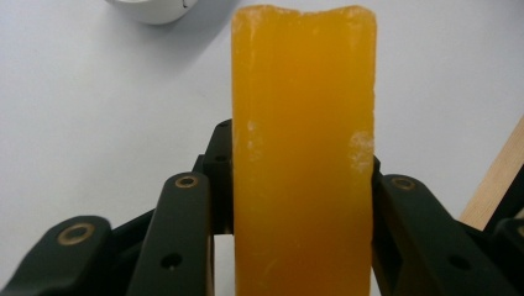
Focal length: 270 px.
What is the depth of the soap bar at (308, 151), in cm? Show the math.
Actual size ≈ 3.7 cm
Edge pixels: (234, 151), (372, 151)
Apparent size = 372 − 234 = 138 px
Distance = focal length × actual size ÷ apparent size = 270 × 3.7 ÷ 138 = 7.2 cm
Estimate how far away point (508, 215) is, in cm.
20.7
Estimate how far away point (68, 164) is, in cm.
20.2
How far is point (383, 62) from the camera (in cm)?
22.8
